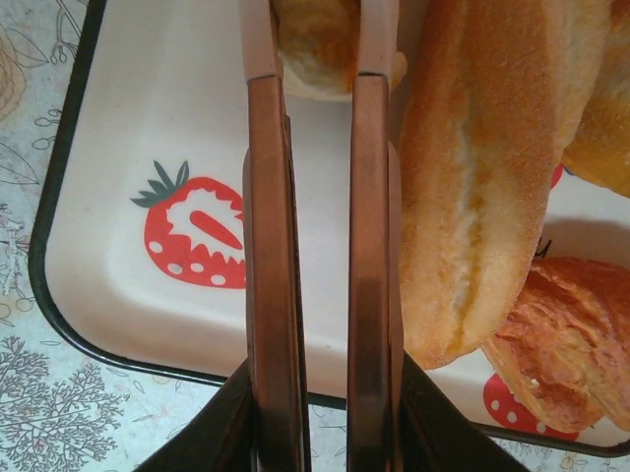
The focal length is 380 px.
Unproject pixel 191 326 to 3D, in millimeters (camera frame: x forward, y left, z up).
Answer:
(173, 56, -39)

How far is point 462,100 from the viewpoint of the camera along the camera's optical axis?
0.431 feet

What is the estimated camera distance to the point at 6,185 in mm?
149

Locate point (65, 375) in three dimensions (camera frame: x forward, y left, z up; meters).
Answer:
(0.169, 0.112, -0.060)

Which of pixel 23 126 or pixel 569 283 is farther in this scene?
pixel 569 283

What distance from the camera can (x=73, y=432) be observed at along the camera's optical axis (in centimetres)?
17.5

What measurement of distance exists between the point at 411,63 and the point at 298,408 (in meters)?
0.147

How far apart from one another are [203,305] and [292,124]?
8.9 cm

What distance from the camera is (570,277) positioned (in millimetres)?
176

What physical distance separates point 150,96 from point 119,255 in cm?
6.6

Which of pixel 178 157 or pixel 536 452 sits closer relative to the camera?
pixel 178 157

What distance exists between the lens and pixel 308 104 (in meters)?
0.163

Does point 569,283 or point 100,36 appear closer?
point 100,36

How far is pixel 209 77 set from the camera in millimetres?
153

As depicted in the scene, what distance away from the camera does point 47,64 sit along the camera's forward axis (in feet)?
0.469

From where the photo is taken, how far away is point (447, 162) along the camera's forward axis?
0.133 meters

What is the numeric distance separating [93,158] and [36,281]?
0.188 feet

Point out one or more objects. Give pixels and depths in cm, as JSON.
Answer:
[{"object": "tray", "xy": [119, 129], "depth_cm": 14.9}, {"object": "croissant", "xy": [561, 335], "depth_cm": 17.9}, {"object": "long roll", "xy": [482, 177], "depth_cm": 13.1}]
